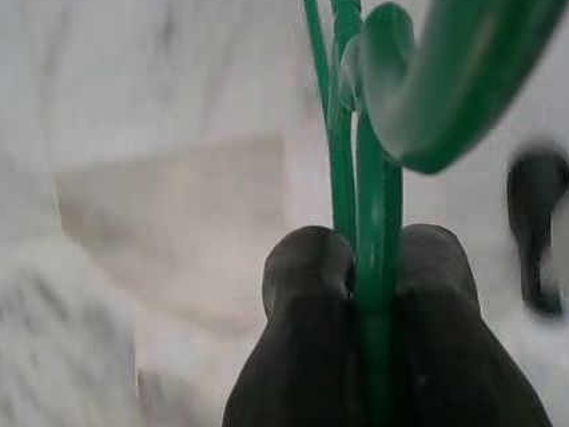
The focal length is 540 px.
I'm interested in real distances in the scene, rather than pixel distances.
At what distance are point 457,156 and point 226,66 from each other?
24.47 inches

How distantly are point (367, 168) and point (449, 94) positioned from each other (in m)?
0.016

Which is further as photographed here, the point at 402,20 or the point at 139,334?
the point at 139,334

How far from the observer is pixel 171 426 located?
695 mm

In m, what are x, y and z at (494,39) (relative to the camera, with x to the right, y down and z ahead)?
(0.028, -0.023, 0.071)

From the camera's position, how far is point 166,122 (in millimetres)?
700

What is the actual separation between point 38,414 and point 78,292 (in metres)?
0.184

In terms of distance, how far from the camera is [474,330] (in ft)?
0.225

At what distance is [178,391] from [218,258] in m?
0.183

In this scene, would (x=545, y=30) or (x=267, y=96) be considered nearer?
(x=545, y=30)

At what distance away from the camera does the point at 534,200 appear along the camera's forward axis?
55.3 centimetres

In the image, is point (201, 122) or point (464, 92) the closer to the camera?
point (464, 92)

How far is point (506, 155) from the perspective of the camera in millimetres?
581

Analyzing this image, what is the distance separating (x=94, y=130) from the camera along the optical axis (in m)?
0.740

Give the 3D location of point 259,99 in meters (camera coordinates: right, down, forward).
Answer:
(-0.029, -0.137, 0.655)

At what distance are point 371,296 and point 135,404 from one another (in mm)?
702

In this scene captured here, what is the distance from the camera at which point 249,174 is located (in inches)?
25.93

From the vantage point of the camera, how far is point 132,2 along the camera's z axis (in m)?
0.706

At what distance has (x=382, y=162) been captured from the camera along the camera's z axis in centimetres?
7.9

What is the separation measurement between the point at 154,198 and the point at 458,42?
65.3 centimetres

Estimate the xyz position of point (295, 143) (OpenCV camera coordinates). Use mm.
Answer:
(14, -83, 645)
